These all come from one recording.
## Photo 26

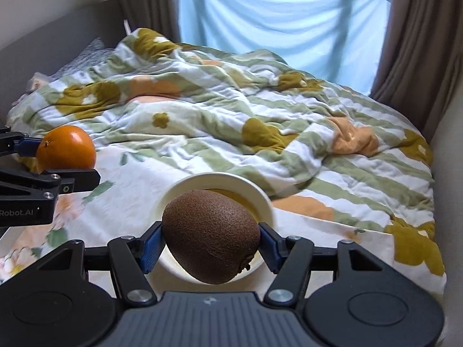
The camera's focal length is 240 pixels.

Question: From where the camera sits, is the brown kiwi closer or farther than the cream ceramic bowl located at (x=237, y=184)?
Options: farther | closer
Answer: closer

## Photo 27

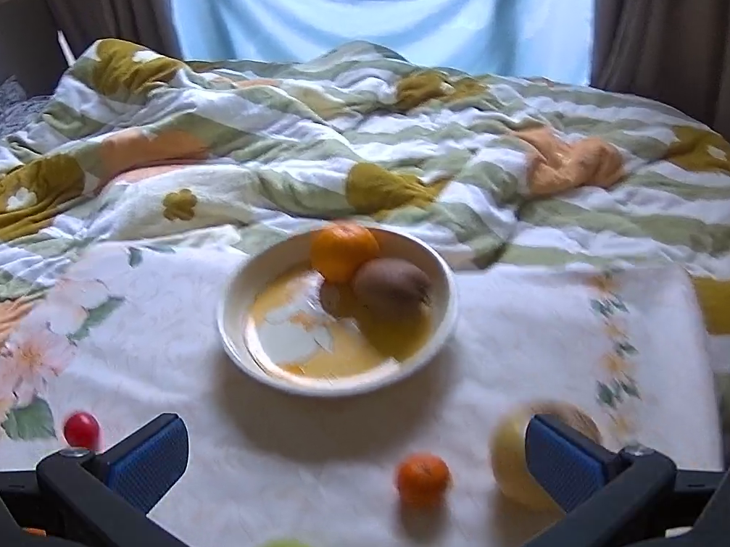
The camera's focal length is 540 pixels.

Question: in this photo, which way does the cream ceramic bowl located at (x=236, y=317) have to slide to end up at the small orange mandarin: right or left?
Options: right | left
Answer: right

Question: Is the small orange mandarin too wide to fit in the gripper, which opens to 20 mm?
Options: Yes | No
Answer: Yes

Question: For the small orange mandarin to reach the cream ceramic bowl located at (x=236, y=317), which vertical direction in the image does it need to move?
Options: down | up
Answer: up

